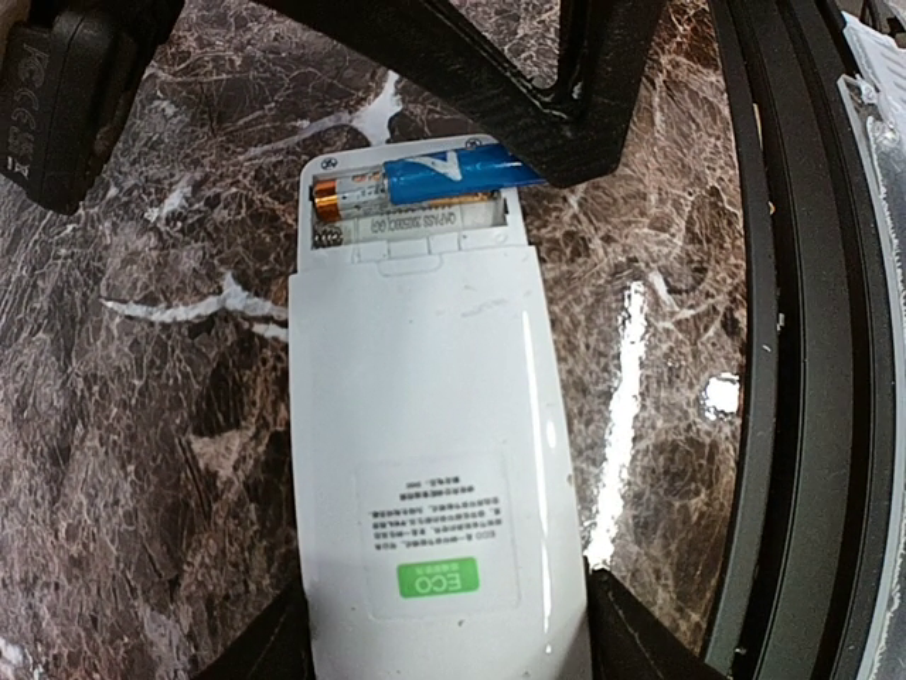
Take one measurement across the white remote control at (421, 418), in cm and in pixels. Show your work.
Physical size ≈ 5.4 cm
Edges: (291, 433), (563, 403)
Apparent size = √((563 − 291)² + (433 − 403)²) = 274 px
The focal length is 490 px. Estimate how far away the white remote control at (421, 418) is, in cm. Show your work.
Distance from the camera = focal length × physical size ÷ apparent size = 490 × 5.4 ÷ 274 = 9.7 cm
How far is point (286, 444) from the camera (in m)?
0.11
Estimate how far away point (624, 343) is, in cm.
11.1
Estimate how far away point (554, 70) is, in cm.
13.7
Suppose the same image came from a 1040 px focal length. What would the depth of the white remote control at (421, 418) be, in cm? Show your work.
Distance from the camera = focal length × physical size ÷ apparent size = 1040 × 5.4 ÷ 274 = 20.5 cm
